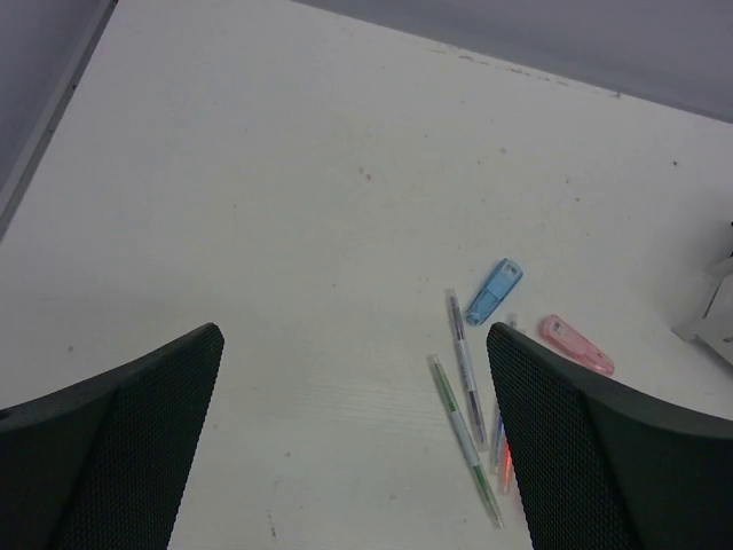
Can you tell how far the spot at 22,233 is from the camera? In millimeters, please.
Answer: 378
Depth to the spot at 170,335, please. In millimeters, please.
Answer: 373
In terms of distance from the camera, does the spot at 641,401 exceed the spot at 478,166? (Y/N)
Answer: N
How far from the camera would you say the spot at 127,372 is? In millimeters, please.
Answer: 101
